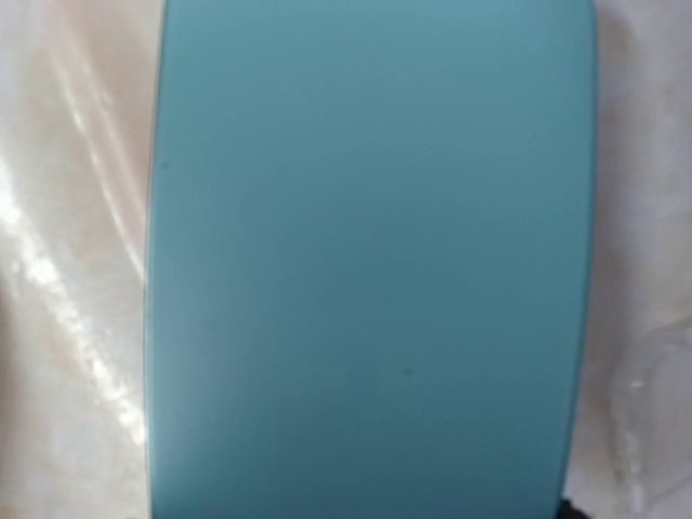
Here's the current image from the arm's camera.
What distance separates the spot at pixel (504, 318) from the camera? (in millimeters) Number only.
84
Could you check which is nearer to the camera, the spot at pixel (263, 218) or the spot at pixel (644, 223)?
spot at pixel (263, 218)
Measure how far the spot at pixel (160, 213) and the spot at pixel (260, 310) are from each other. (in millimeters) Number only.
22
Estimate the camera's range to the spot at pixel (418, 442). (in millimeters) Number only.
85
depth of the spot at pixel (160, 213)
(in millimeters) Number only.
85
